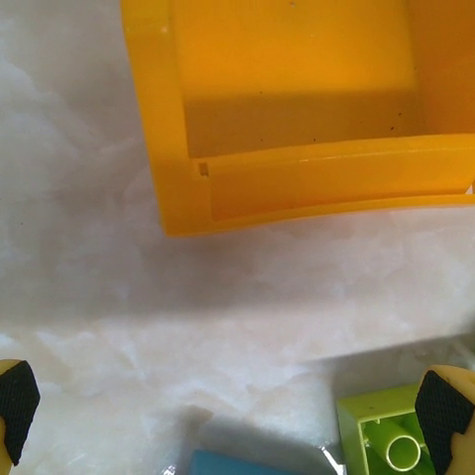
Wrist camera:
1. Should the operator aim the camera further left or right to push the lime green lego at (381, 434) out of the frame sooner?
left
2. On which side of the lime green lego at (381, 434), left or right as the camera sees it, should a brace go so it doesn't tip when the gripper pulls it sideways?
left
